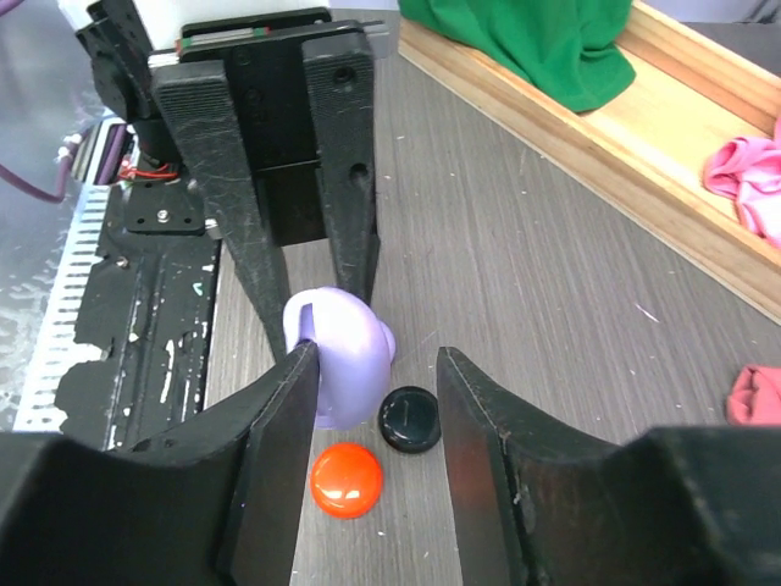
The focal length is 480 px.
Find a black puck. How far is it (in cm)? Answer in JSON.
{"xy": [409, 419], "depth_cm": 34.1}
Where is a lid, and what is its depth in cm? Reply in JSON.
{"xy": [342, 354], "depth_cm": 14.6}
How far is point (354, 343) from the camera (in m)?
0.145
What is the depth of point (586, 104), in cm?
51.5
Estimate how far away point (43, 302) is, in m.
0.381
